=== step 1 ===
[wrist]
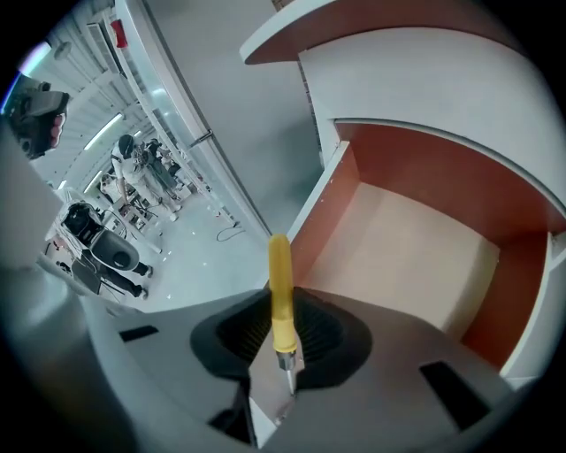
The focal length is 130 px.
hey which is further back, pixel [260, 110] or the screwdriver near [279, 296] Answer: pixel [260, 110]
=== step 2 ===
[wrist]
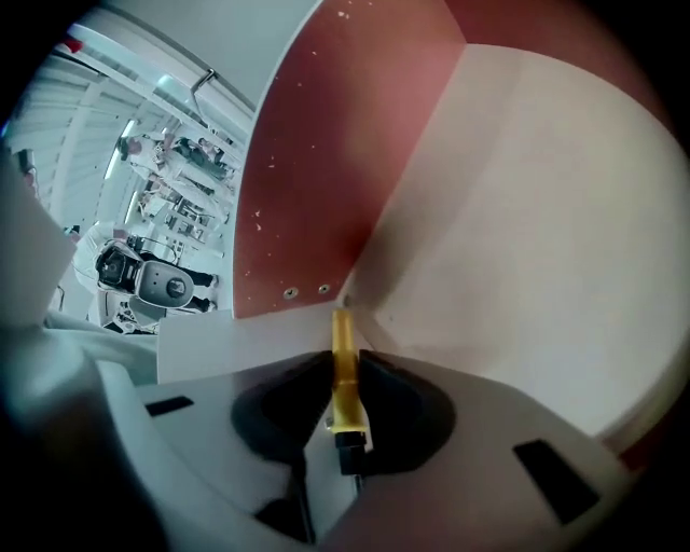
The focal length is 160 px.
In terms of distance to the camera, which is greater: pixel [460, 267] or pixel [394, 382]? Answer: pixel [460, 267]
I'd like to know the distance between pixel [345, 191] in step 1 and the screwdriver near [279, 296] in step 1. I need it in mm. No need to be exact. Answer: 196
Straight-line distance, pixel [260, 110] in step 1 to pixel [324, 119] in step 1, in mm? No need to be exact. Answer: 405
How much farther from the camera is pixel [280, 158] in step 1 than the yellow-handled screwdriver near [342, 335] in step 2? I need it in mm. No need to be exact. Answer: 466
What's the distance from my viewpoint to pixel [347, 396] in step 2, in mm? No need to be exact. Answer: 96
